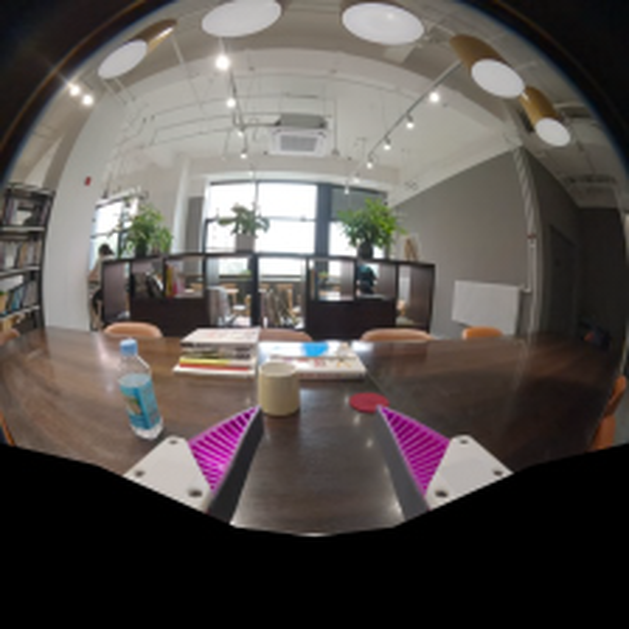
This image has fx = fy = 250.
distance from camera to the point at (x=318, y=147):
3.25 m
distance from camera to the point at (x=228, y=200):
5.83 m
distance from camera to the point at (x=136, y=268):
1.76 m
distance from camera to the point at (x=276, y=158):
5.22 m
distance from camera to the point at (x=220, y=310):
1.82 m
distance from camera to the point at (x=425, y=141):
3.56 m
